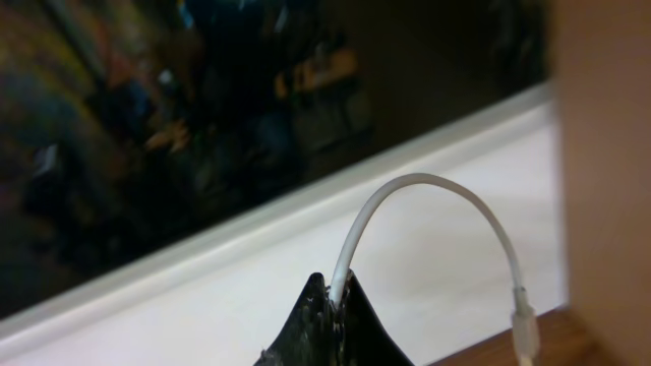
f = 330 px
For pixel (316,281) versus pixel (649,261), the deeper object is pixel (649,261).
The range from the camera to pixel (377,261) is 44.1 cm.
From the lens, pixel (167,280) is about 39.0 cm away.
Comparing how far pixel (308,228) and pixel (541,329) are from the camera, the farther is pixel (541,329).
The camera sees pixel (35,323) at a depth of 38.9 cm.
